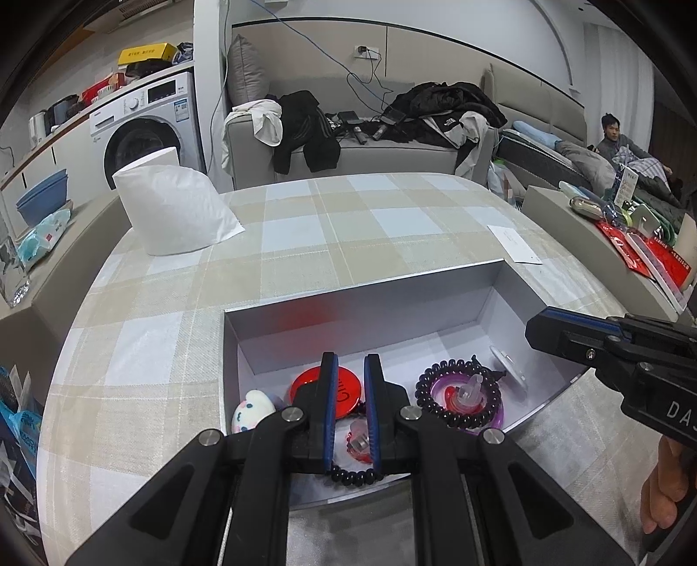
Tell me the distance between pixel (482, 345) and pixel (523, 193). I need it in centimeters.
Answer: 173.0
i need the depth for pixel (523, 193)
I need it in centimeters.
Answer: 137.8
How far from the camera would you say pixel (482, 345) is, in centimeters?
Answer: 18.4
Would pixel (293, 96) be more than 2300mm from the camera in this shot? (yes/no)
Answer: no
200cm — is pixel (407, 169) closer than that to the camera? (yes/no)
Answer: yes
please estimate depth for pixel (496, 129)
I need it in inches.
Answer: 44.1
